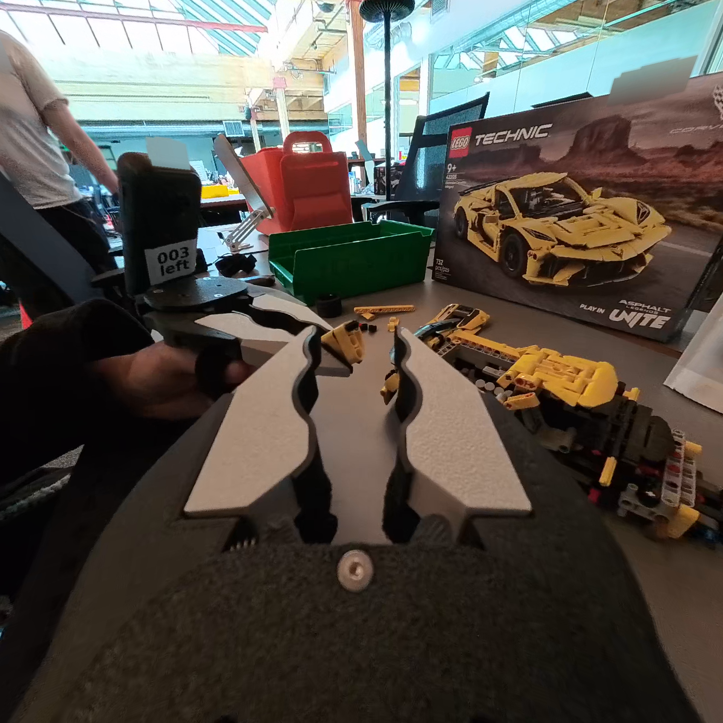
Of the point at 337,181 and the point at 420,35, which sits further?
the point at 420,35

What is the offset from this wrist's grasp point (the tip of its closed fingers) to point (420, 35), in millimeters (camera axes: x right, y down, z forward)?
(914, -4996, 4517)

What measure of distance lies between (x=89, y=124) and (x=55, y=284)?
6.04 m

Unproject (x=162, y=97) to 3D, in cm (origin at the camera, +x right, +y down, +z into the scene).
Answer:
(-309.9, -411.3, 472.3)

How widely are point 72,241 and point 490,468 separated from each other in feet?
6.01

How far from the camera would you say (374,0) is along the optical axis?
6.874 ft

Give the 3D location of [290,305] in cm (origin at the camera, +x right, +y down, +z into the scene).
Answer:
(-5.3, -4.2, 22.5)

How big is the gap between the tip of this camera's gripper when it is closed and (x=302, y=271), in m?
0.40

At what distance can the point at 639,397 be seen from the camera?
0.970ft

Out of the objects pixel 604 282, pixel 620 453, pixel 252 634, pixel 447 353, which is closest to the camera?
pixel 252 634

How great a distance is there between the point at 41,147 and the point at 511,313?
1755 millimetres

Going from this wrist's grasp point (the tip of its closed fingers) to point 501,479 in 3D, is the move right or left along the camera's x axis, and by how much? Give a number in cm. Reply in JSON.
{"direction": "right", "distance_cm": 3.2}

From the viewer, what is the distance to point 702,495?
196 mm

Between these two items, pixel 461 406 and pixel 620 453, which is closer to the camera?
pixel 461 406

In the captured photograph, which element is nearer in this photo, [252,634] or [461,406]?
[252,634]

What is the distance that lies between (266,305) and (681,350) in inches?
18.65

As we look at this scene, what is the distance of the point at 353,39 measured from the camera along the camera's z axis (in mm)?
4098

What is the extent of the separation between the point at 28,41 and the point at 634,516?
728.5 centimetres

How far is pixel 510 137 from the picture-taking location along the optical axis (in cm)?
44.3

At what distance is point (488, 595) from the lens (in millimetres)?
47

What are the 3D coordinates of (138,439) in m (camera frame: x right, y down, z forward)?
(-0.193, 0.068, 0.263)

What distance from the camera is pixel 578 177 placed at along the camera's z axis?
1.285ft

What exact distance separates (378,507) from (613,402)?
19.3 cm

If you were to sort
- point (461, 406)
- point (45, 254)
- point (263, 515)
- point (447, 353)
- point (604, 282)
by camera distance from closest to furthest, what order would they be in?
point (263, 515) → point (461, 406) → point (447, 353) → point (604, 282) → point (45, 254)

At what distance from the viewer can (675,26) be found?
2669 millimetres

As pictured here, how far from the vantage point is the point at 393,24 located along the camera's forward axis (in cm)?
491.4

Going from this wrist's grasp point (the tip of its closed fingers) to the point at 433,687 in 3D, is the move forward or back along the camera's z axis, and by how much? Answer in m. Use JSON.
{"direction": "back", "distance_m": 0.114}
